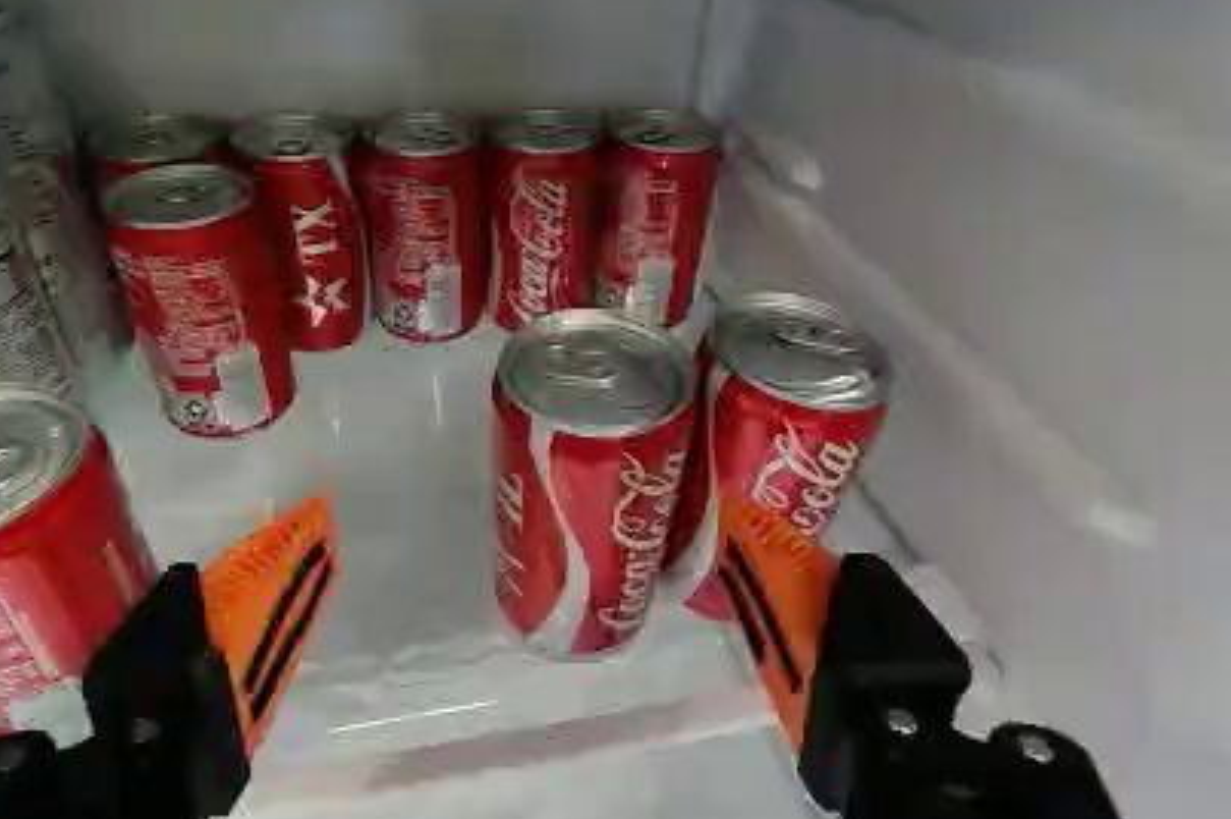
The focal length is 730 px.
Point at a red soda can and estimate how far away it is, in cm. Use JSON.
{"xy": [591, 383], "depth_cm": 20.2}
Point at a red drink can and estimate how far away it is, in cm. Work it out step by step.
Location: (664, 154)
Endpoints: (606, 207), (705, 223)
Size in the image = √((705 - 606)² + (223 - 207)²) = 100 px
True size ≈ 5.0 cm
Distance = focal length · true size / size in the image = 730 · 5.0 / 100 = 36.5 cm
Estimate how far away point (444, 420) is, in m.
0.352
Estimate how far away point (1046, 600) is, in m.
0.227
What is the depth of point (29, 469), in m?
0.165
